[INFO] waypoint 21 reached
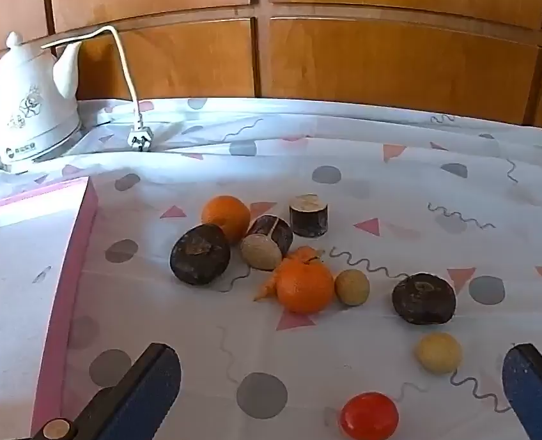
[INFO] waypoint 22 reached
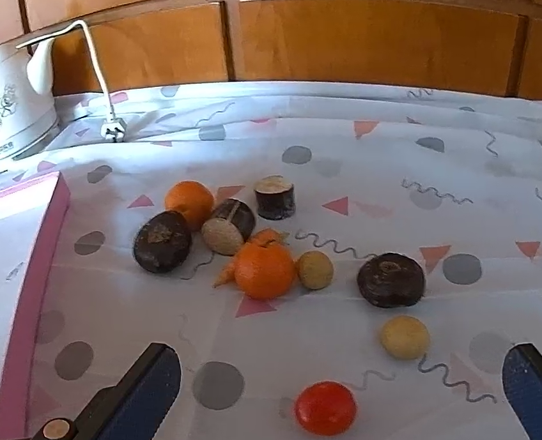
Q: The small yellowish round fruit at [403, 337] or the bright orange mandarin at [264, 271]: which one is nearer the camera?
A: The small yellowish round fruit sits closer.
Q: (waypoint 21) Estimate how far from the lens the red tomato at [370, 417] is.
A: It's about 17.9 centimetres away.
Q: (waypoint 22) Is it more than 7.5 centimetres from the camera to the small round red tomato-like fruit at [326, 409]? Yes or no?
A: Yes.
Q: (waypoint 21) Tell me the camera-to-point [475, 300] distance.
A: Roughly 26.1 centimetres.
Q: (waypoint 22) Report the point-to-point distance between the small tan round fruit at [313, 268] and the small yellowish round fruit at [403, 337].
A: Roughly 7.5 centimetres.
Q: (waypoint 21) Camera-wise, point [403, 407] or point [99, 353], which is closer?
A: Point [403, 407] is closer.
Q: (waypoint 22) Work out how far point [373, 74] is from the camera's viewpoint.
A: I'd estimate 47.9 centimetres.
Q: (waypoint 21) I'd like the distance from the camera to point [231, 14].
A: Depth: 48.6 centimetres.
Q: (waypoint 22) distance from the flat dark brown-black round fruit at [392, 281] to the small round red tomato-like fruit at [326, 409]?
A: Just about 9.6 centimetres.
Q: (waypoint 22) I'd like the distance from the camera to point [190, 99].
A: The depth is 52.3 centimetres.
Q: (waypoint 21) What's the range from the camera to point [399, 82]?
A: Approximately 48.0 centimetres.
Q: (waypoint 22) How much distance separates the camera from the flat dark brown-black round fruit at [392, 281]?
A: It's 23.5 centimetres away.
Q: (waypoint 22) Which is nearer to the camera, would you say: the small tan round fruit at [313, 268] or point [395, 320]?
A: point [395, 320]
